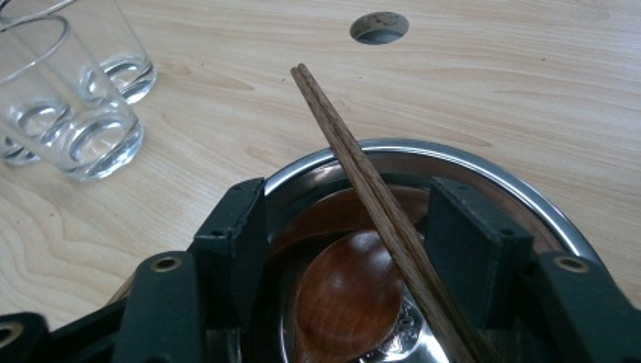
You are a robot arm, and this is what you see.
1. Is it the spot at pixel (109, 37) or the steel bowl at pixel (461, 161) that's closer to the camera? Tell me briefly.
The steel bowl at pixel (461, 161).
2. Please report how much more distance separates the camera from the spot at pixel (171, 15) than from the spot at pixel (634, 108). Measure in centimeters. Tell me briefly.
I'd say 16.8 centimeters.
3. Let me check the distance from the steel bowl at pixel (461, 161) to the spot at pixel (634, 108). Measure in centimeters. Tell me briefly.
That's roughly 14.5 centimeters.
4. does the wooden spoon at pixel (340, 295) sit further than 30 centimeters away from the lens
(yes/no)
No
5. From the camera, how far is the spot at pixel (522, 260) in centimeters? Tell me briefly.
The depth is 6.7 centimeters.
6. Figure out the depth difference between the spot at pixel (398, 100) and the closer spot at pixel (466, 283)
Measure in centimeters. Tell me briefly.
By about 15.0 centimeters.
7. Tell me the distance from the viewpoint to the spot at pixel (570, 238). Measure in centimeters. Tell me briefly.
The spot at pixel (570, 238) sits about 10.6 centimeters away.
